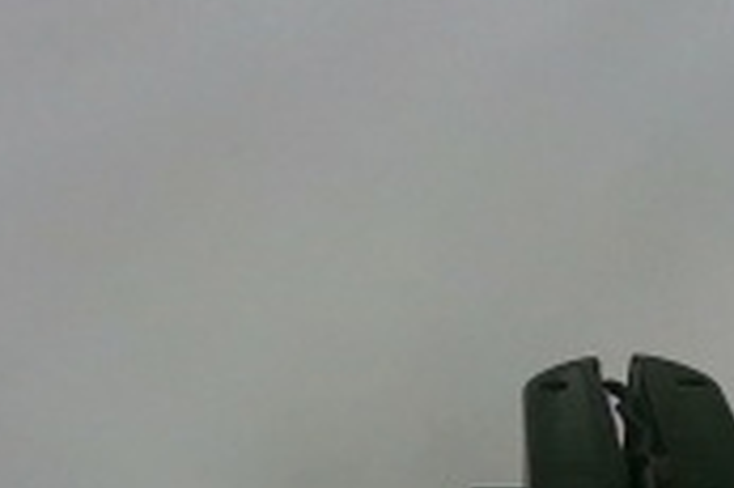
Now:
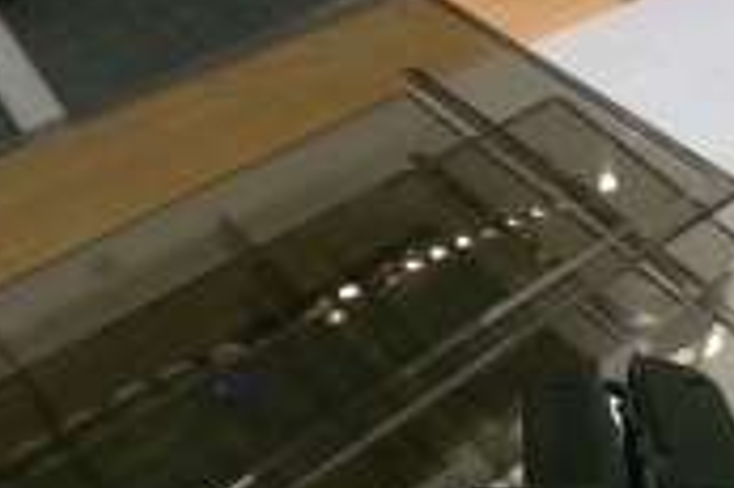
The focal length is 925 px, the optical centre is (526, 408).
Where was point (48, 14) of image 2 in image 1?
out of view
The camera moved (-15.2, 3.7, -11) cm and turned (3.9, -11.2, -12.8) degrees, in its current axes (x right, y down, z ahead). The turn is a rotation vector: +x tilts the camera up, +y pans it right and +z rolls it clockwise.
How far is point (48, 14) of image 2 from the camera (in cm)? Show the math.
Match in image 1: out of view, so can't triangulate
Estimated depth ≈ 157.0 cm
